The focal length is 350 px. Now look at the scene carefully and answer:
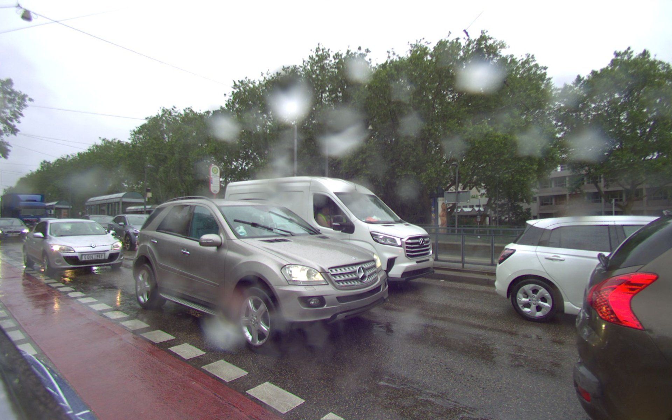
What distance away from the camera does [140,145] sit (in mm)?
66151

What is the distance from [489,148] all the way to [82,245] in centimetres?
2911

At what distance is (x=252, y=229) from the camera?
552cm

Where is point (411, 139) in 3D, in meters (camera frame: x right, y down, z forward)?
(7.86, -6.60, 34.21)

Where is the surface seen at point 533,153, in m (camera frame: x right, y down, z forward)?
(16.69, -4.43, 28.81)

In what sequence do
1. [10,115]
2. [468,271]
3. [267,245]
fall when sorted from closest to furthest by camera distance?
1. [267,245]
2. [468,271]
3. [10,115]

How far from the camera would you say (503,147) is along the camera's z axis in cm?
3027

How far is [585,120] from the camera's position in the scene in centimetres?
4240

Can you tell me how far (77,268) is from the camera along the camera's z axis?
29.4 ft

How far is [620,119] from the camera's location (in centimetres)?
4030

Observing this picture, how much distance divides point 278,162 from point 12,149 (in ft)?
94.9

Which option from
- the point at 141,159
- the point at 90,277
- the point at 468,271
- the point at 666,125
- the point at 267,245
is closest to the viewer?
the point at 267,245

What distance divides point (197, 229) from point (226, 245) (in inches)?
29.7

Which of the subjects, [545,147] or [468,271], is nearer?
[468,271]

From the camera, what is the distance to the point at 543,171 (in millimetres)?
32677

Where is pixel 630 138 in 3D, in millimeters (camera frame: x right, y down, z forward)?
(33046, -7572, 38438)

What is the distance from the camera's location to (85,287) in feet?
24.6

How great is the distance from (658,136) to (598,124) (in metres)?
5.54

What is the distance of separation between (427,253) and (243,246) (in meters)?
4.24

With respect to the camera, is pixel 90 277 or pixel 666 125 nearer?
pixel 90 277

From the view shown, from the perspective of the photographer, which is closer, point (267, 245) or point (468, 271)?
point (267, 245)

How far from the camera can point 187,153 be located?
54679mm

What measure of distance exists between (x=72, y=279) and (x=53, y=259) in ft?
2.69
